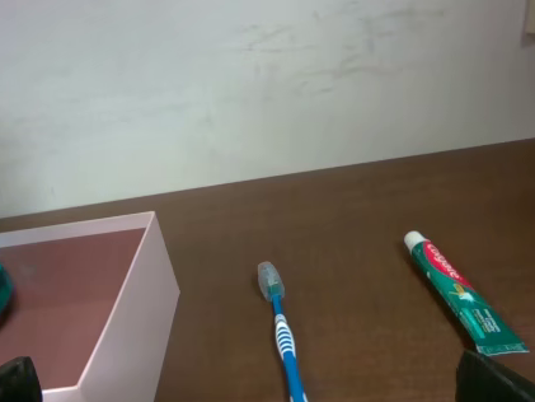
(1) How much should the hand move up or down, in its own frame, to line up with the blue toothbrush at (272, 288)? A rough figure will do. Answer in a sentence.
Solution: In the gripper frame, the vertical correction needed to align with the blue toothbrush at (272, 288) is 13 cm down.
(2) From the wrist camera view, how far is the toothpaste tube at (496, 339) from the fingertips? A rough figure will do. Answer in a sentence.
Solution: The distance separating the toothpaste tube at (496, 339) from the fingertips is 26 cm.
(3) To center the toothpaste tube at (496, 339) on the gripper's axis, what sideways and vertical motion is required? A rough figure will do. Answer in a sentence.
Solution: In the gripper frame, pointing the fingers straight at the toothpaste tube at (496, 339) calls for a shift of 18 cm right and 12 cm down.
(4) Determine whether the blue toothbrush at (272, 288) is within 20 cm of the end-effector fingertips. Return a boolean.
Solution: False
